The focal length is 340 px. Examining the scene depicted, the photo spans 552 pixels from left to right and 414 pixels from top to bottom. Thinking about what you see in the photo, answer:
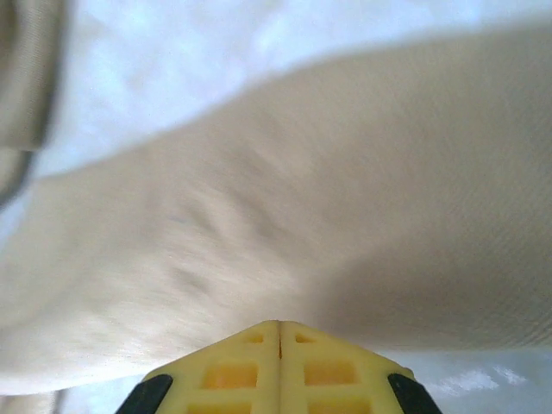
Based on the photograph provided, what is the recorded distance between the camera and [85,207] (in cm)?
20.1

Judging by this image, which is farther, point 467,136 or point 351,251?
point 351,251

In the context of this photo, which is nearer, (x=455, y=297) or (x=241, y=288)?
(x=455, y=297)

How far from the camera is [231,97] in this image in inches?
5.56

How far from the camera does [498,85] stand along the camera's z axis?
0.311ft

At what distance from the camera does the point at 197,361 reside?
0.225 ft

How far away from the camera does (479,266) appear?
101mm

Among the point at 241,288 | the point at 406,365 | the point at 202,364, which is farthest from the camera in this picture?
the point at 241,288

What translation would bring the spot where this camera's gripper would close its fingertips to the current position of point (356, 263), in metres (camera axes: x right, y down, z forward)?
(0.028, -0.017, 0.027)

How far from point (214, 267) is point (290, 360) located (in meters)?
0.091

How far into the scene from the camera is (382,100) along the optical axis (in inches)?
4.37

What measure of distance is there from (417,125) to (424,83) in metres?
0.013

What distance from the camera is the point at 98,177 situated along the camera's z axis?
7.61 inches

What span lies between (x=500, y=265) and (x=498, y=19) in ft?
0.228

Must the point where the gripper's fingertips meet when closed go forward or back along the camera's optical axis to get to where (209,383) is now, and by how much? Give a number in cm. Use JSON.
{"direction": "back", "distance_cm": 2.4}

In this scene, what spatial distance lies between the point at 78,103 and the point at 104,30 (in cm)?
4.5

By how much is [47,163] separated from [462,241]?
0.241 meters

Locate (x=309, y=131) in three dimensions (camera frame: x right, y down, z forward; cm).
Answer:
(1.2, -2.9, 12.5)

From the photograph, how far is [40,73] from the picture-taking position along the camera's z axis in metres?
0.193

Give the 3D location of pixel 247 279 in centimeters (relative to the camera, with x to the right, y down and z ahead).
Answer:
(-1.2, 3.0, 14.5)

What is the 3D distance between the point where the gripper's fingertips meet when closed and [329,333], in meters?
0.042

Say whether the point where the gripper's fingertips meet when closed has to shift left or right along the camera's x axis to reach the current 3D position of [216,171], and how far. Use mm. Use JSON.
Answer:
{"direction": "left", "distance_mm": 27}

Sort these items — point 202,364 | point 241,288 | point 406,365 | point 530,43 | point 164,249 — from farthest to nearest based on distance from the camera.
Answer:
point 164,249 → point 241,288 → point 406,365 → point 530,43 → point 202,364

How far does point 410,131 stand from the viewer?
0.353 ft

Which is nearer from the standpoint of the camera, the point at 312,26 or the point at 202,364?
the point at 202,364

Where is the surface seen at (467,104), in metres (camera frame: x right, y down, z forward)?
(0.056, -0.031, 0.099)

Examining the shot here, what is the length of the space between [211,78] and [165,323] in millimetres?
118
